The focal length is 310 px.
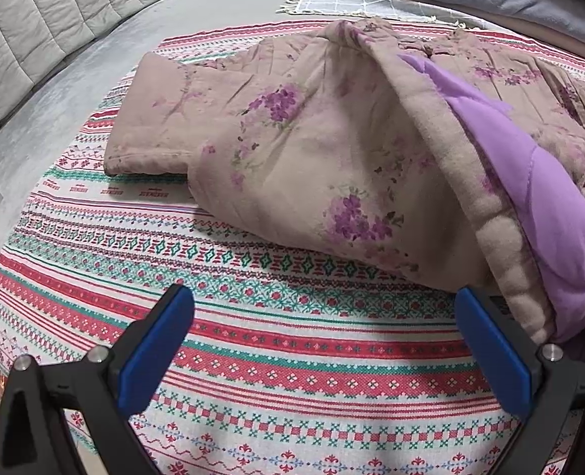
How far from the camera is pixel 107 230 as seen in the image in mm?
276

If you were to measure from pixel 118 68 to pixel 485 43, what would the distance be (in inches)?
28.94

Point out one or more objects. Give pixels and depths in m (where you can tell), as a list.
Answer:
- padded beige jacket [295, 146]: 0.205 m
- grey padded headboard [33, 10]
- patterned cloth [285, 362]: 0.194 m

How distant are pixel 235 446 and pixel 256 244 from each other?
15.3 centimetres

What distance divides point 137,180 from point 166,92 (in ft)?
0.325

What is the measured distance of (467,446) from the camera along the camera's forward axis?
0.457 feet

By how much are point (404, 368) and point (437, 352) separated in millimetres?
25

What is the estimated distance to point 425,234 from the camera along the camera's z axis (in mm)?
162

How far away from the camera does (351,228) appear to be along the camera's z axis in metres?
0.183

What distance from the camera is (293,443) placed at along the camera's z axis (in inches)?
6.41

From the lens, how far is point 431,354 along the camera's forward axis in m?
0.180

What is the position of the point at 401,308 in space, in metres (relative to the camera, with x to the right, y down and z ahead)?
(0.074, 0.050, 0.202)

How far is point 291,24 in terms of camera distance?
0.533 meters

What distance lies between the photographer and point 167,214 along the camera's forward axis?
27.8 cm

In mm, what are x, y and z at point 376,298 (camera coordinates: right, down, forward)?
(58, 44, 209)

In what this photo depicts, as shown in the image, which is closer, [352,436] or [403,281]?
[352,436]

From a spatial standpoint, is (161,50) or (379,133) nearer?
(379,133)

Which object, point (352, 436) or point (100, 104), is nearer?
point (352, 436)
